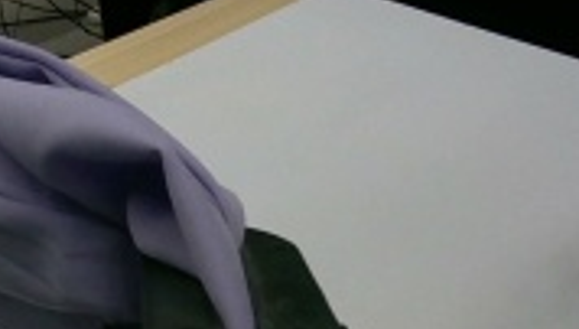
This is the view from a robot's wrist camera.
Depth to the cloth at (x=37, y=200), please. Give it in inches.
I'd estimate 4.2 in.
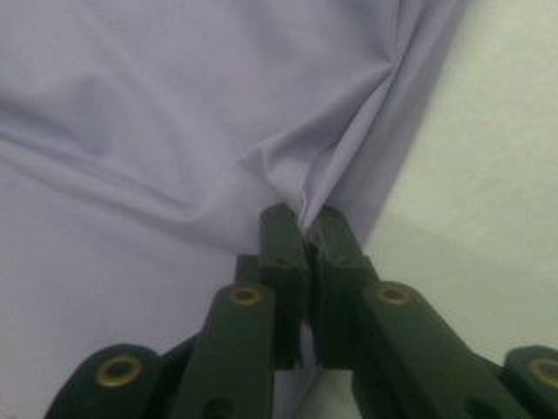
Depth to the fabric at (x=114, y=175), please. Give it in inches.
I'd estimate 5.0 in.
